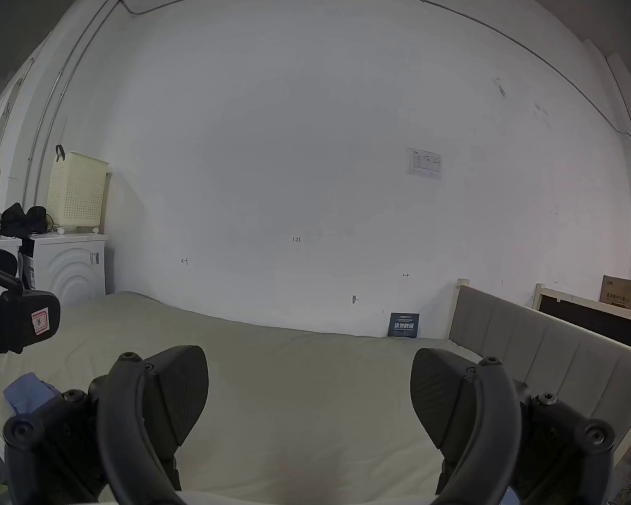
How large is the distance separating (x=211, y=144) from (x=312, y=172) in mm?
628

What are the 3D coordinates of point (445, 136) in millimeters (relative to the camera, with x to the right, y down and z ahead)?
(789, -688, 1159)

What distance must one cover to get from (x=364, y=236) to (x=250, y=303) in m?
0.710

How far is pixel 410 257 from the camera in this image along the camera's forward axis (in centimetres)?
120.4

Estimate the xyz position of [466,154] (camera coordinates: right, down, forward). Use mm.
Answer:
(936, -589, 1164)

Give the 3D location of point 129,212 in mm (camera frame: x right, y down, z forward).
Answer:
(-1225, -252, 1212)

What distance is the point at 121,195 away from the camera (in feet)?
3.957

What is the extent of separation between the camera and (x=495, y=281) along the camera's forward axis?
3.944ft

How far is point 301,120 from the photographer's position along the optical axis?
116.9 cm

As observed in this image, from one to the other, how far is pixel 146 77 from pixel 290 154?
4.717 feet

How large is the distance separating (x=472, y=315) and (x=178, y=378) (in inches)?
48.96

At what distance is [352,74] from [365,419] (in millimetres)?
1655

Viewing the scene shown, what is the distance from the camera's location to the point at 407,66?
44.36 inches

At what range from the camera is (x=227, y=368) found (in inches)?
27.77

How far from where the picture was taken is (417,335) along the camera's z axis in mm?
1224

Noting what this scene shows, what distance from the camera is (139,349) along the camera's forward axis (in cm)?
65.5

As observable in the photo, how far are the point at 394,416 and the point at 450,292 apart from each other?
2.936 feet

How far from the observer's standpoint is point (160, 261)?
48.14 inches
